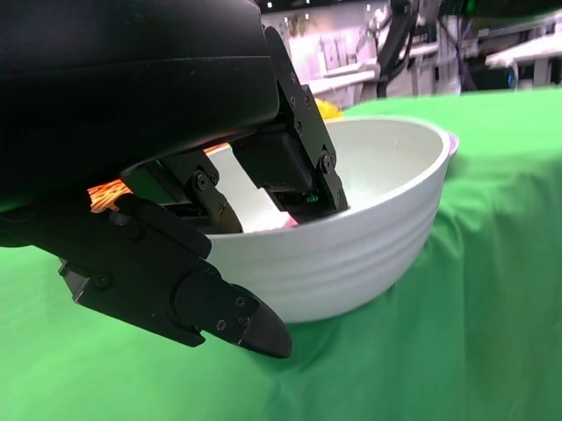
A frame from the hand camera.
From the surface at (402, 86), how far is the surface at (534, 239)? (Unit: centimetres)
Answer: 305.5 centimetres
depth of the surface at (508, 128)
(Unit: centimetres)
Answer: 48.1 centimetres
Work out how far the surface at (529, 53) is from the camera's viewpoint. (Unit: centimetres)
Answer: 126.8 centimetres
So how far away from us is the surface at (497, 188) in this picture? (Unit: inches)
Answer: 13.0 inches
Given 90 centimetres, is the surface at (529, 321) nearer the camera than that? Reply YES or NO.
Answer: YES
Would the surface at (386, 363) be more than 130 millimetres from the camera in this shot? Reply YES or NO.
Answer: YES
